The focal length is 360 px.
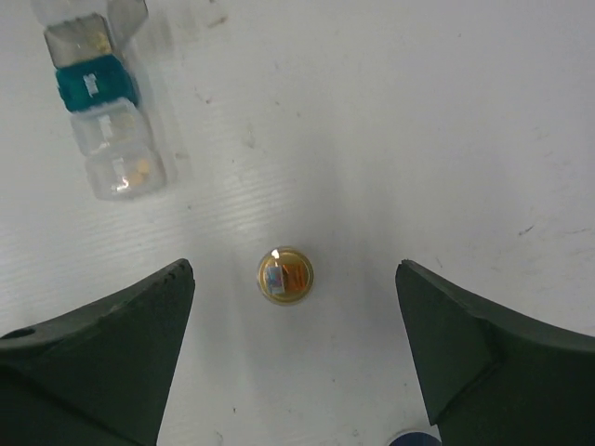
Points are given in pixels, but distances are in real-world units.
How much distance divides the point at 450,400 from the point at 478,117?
8.55 inches

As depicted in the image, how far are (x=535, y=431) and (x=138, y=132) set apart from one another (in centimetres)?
23.6

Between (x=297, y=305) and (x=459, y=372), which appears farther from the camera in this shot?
(x=297, y=305)

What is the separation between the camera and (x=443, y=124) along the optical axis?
254mm

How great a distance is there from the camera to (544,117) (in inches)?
10.11

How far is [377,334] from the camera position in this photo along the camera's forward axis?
0.249 metres

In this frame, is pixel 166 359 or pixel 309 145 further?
pixel 309 145

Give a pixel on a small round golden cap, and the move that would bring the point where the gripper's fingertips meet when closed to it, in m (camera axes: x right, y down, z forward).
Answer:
[285,277], offset (-0.007, 0.016, 0.085)

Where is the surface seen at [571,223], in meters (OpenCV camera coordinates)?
(0.195, -0.002, 0.256)

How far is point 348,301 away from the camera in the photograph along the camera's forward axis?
24.8 centimetres

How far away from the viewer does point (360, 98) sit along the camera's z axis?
251 mm

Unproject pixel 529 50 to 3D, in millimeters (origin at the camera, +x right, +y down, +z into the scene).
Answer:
(166, -126, 257)

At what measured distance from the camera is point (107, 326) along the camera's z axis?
0.272ft

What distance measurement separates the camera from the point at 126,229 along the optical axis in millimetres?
243

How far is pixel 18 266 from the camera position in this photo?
239mm

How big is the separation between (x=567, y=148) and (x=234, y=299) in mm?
259

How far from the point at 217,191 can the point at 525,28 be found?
0.818 ft

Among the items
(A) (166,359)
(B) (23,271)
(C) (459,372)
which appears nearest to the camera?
(C) (459,372)
